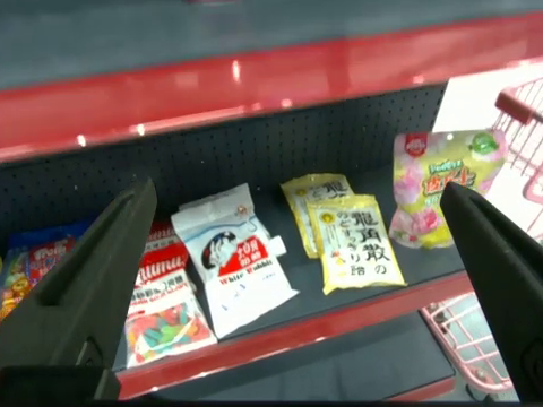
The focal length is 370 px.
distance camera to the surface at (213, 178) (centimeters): 69.7
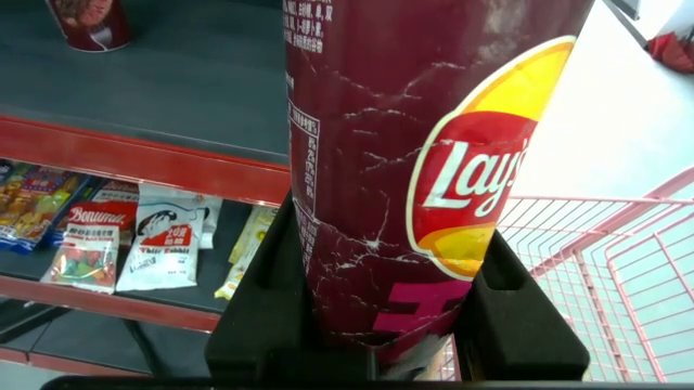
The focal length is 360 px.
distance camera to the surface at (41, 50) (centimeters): 37.8
